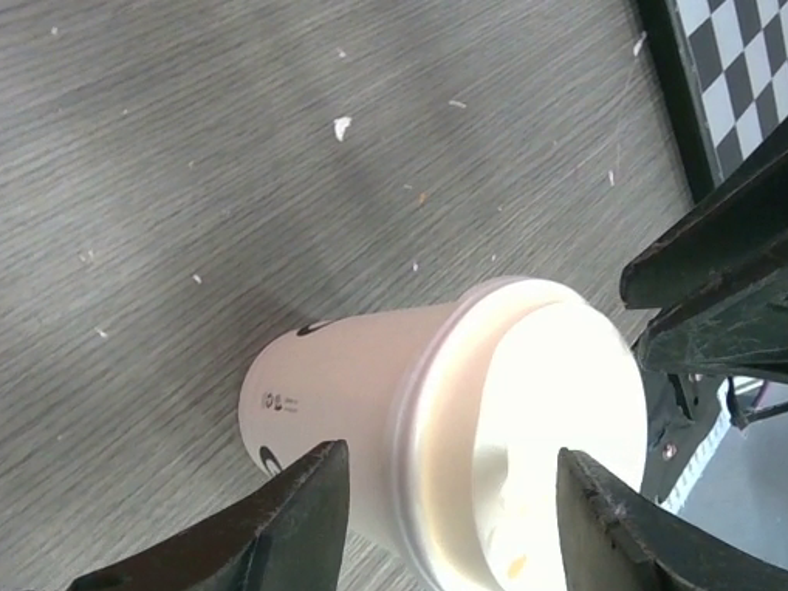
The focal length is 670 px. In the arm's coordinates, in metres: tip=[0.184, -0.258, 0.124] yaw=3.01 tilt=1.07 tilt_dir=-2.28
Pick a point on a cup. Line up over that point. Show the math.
Cup: at (486, 379)
Spot straight below the gripper: (450, 455)
Error right in the image ≈ 0.004 m
Error up in the image ≈ 0.017 m
Image right, in the arm's axes = (cos(yaw), sin(yaw)) = (cos(3.01), sin(3.01)) = (-0.991, 0.131)
Image up, in the arm's axes = (-sin(yaw), cos(yaw)) = (-0.131, -0.991)
Move = error right * image right + error up * image up = 0.004 * (-0.991, 0.131) + 0.017 * (-0.131, -0.991) = (-0.006, -0.016) m
New position = tip + move = (0.184, -0.258) + (-0.006, -0.016) = (0.178, -0.274) m
Length of the move = sqrt((-0.006)^2 + (-0.016)^2) = 0.017 m
Already lined up (within 0.02 m)? 0.017 < 0.02, so yes
